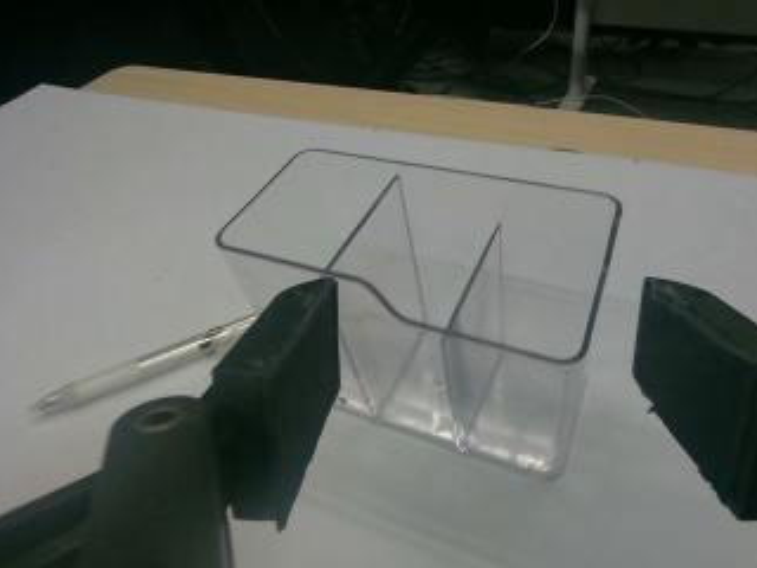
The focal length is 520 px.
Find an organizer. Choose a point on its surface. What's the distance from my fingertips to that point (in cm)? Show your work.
Where the fingertips would meet: at (482, 313), depth ≈ 11.2 cm
Organizer: at (422, 237), depth ≈ 22.6 cm
Ahead = object depth - fingertip depth = 22.6 - 11.2 = 11.4 cm
Right of the fingertips ≈ -1.7 cm
Down from the fingertips ≈ -2.6 cm
Straight-line distance = √(ahead² + right² + down²) = √(11.4² + (-1.7)² + (-2.6)²) = 11.8 cm
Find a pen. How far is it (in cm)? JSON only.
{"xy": [214, 339], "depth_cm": 26.9}
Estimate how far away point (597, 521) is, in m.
0.198
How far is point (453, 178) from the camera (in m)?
0.196
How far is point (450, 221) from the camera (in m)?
0.212
